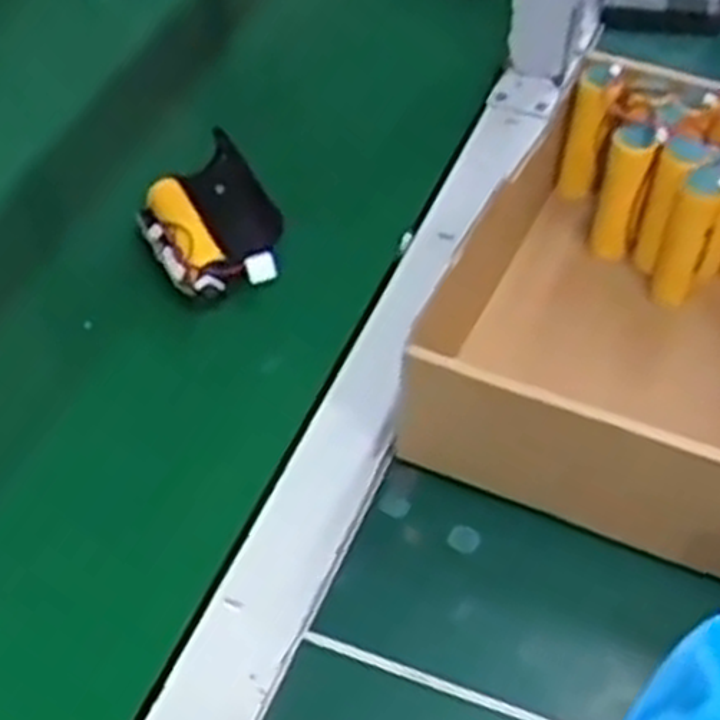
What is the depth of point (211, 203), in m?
0.570
